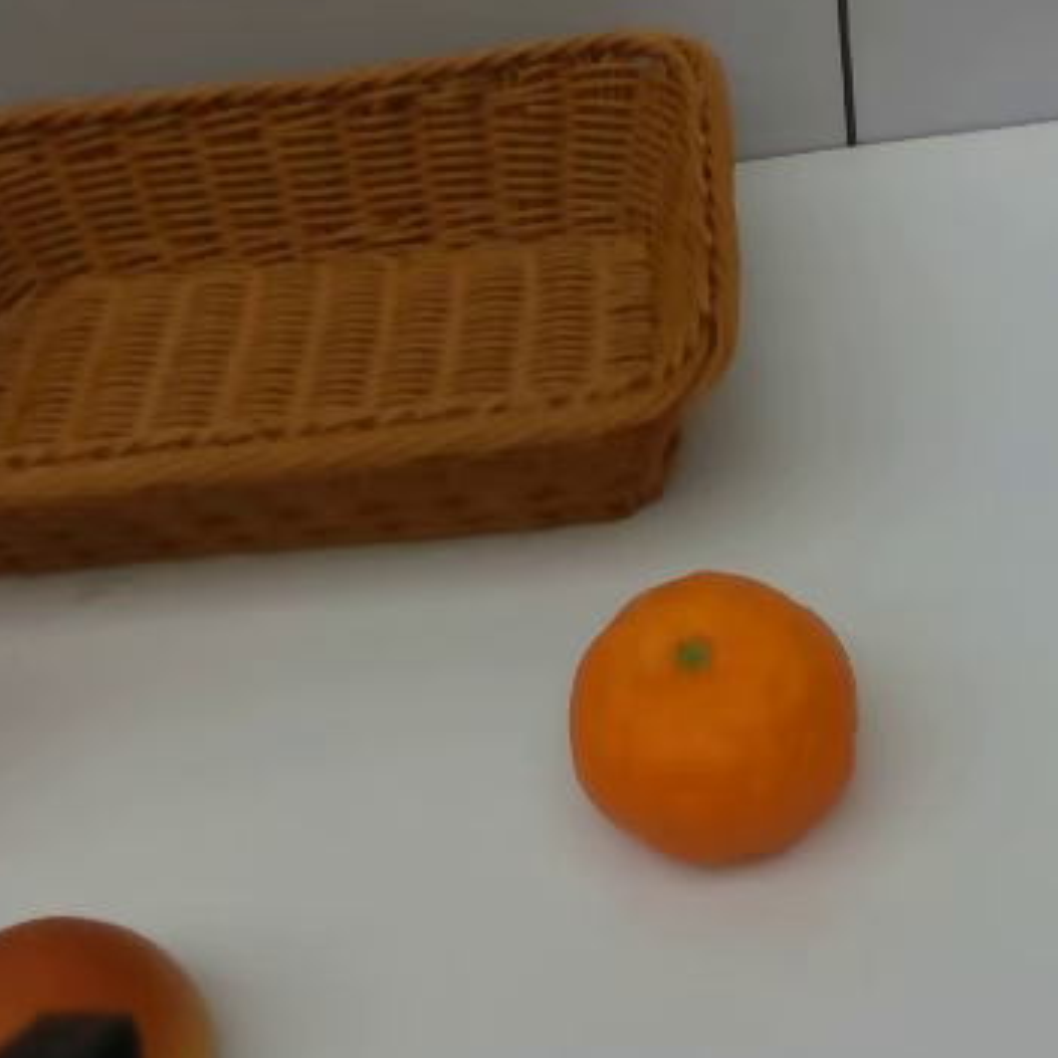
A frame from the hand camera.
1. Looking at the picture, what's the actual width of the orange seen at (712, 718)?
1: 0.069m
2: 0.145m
1
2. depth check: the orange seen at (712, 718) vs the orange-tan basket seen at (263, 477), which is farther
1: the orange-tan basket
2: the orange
1
